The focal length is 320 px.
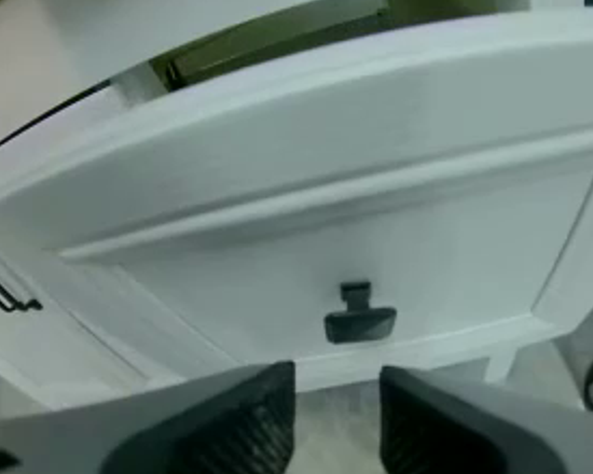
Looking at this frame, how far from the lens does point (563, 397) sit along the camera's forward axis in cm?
43.9

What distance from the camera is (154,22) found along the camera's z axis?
172 millimetres

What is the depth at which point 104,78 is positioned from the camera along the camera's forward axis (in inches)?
7.61

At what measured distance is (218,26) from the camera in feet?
0.571

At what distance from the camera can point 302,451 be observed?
0.552 m

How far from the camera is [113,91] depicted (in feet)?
0.663
